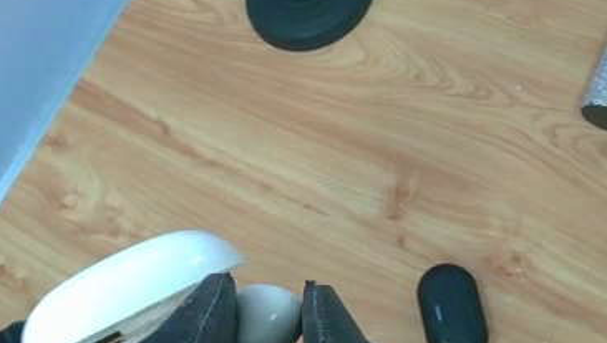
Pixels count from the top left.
Operator: What distance is point (x=337, y=86) from the camera at, in m?
Robot: About 0.561 m.
Operator: I'm wondering how far point (x=440, y=274) is from point (x=476, y=289). Use m.
Robot: About 0.025 m.
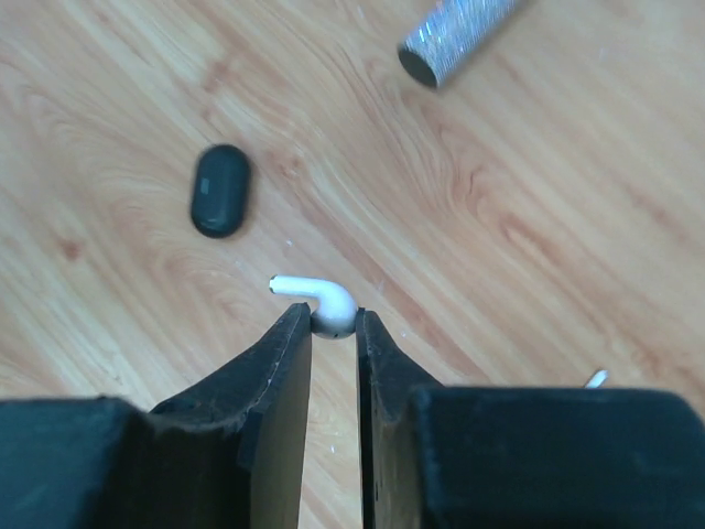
Operator: What distance is point (x=229, y=33) from the camera at, in m?
Robot: About 0.358 m.
Operator: I'm wondering how far point (x=207, y=114) is from point (x=462, y=40). Use m.
Robot: About 0.190 m.
